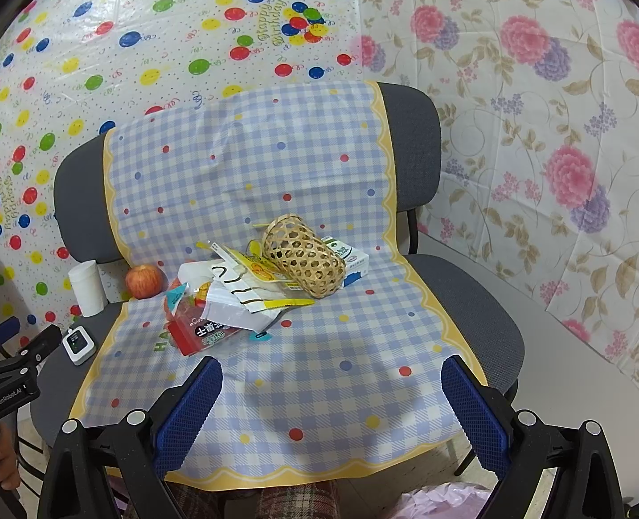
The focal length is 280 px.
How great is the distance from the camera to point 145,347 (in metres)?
0.355

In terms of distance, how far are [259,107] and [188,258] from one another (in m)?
0.323

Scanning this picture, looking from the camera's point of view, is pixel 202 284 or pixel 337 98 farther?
pixel 337 98

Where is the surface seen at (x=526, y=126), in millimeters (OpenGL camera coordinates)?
(381, 263, -361)

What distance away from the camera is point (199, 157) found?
44.2cm

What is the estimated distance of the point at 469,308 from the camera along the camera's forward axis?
0.373 metres

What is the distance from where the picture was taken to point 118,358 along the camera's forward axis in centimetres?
33.4

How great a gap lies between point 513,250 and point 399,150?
315 mm

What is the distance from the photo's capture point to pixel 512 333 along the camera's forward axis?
0.316 m

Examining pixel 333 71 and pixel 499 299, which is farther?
pixel 333 71

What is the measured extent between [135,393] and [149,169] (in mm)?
390

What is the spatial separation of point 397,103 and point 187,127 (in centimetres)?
40.0

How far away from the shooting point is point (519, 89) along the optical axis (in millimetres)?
338

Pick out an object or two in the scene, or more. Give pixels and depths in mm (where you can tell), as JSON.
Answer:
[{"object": "red apple", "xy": [145, 282], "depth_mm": 464}, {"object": "red packet", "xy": [203, 332], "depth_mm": 326}, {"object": "white paper roll", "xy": [88, 287]}, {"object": "white carton", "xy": [350, 260]}, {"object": "woven bamboo basket", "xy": [304, 258], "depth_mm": 405}]

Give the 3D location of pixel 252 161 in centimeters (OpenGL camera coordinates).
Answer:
(-12.2, 18.1, -47.1)

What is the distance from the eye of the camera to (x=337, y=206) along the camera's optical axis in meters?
0.524

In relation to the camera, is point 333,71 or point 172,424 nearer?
point 172,424

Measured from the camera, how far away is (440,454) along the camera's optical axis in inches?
21.62
